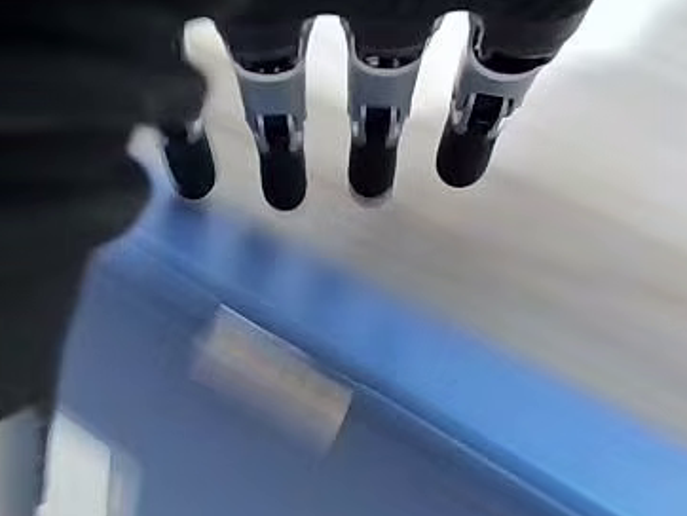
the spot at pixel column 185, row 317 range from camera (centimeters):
15
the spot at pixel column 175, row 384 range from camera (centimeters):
16
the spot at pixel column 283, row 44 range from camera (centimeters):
12
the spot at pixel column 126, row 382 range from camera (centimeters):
16
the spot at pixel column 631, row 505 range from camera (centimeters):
12
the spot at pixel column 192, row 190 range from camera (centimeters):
15
